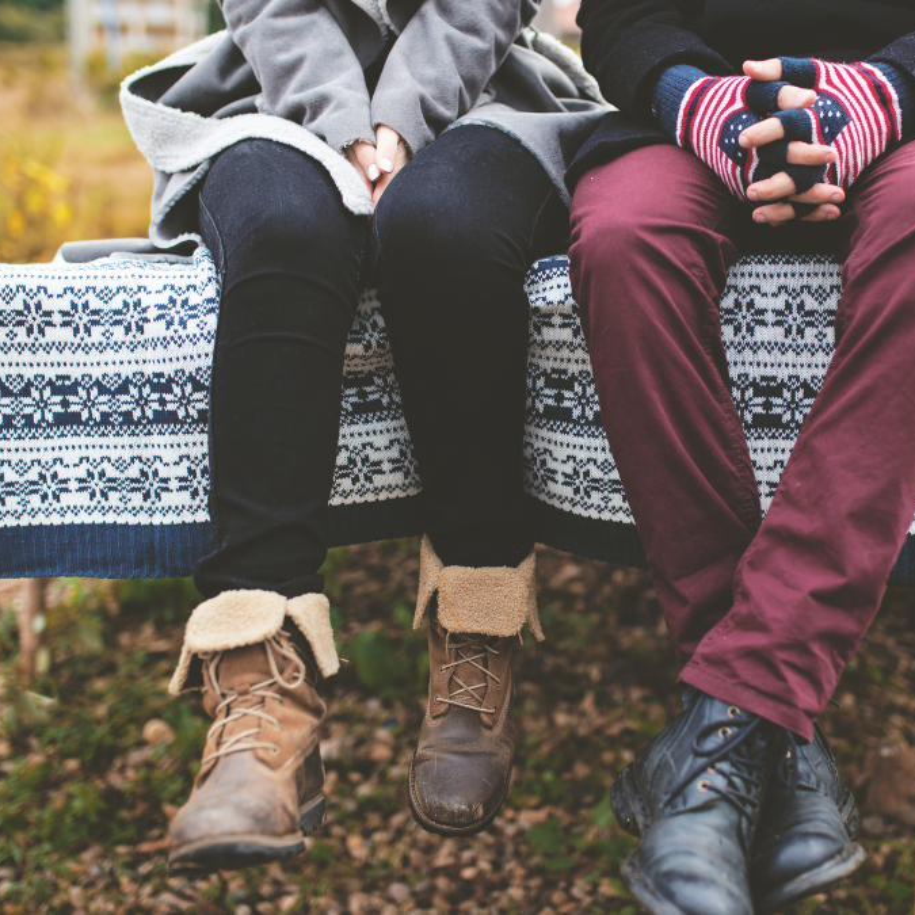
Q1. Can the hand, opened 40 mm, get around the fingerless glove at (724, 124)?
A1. no

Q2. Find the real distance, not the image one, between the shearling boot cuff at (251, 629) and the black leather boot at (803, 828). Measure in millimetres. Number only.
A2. 458

